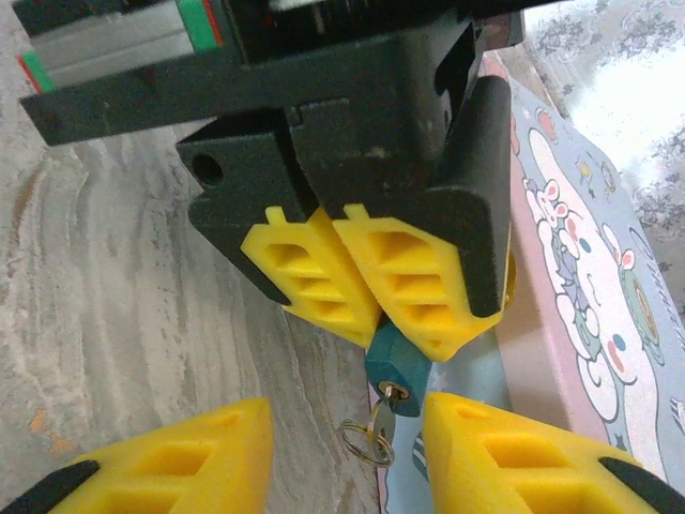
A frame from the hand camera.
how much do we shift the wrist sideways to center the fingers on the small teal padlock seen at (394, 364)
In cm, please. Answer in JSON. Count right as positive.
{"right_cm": 1.0}

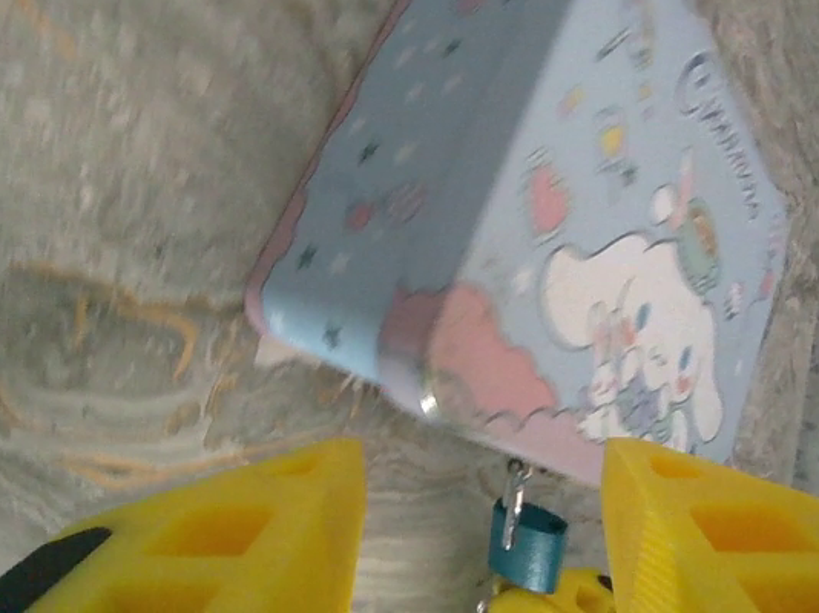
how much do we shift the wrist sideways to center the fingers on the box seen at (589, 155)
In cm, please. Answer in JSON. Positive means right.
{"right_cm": 2.5}

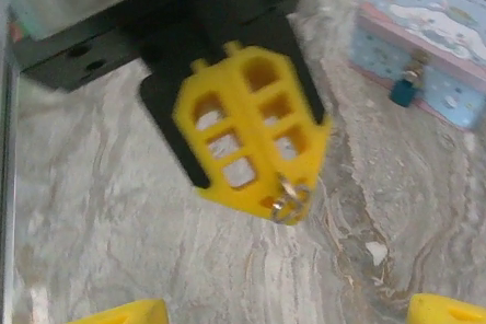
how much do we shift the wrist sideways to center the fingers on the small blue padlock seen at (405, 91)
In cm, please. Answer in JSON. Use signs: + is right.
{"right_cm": 13.0}

